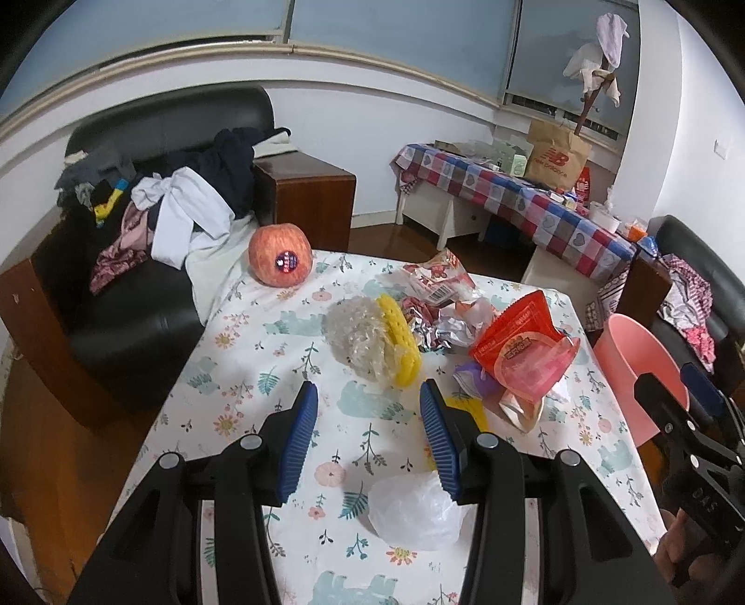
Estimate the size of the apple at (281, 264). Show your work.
Physical size ≈ 7.7 cm
Endpoints: (276, 223), (284, 288)
Size in the image = √((284 − 276)² + (288 − 223)²) = 65 px
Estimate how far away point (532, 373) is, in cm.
22.0
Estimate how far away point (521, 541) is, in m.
0.039
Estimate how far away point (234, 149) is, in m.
0.601
